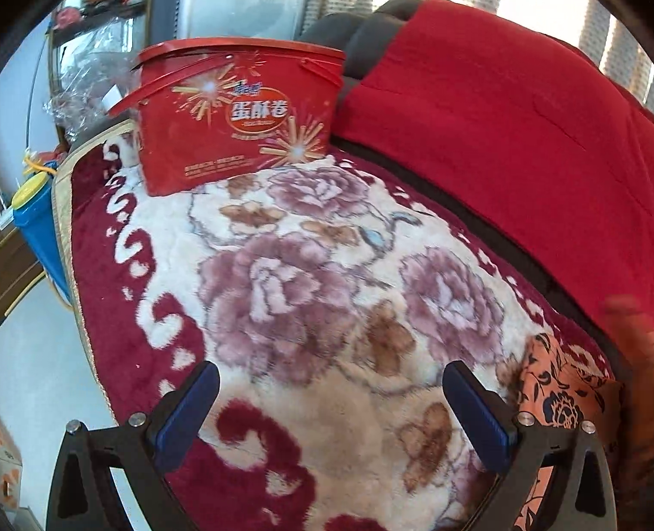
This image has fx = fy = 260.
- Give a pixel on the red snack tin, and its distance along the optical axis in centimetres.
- (240, 121), 27 cm
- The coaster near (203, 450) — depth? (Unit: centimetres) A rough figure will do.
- no coaster visible
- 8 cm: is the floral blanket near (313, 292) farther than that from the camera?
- yep
